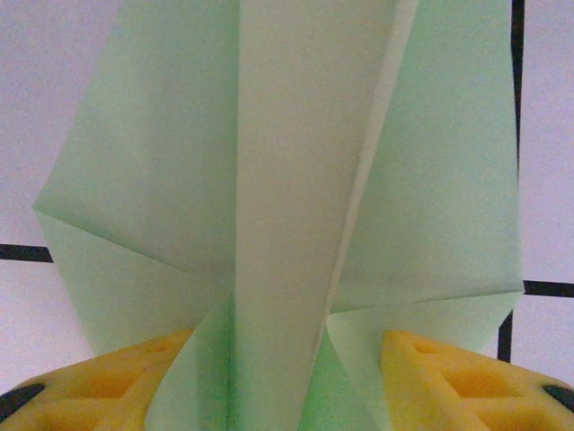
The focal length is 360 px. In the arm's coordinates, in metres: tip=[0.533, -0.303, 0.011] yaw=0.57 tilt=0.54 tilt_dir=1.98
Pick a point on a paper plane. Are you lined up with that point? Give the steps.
Paper plane: at (287, 180)
Spot straight below the gripper: (290, 346)
Offset right in the picture ≈ -0.001 m
Offset up in the picture ≈ 0.042 m
Picture right, in the arm's axes = (cos(yaw), sin(yaw)) = (cos(0.57), sin(0.57)) = (0.842, 0.540)
Picture up, in the arm's axes = (-sin(yaw), cos(yaw)) = (-0.540, 0.842)
Move = offset right × picture right + offset up × picture up = -0.001 × (0.842, 0.540) + 0.042 × (-0.540, 0.842) = (-0.024, 0.035) m
New position = tip + move = (0.533, -0.303) + (-0.024, 0.035) = (0.509, -0.268) m
Distance to move = √((-0.024)² + 0.035²) = 0.042 m
Lined up (within 0.02 m)? 0.042 ≥ 0.02, so no
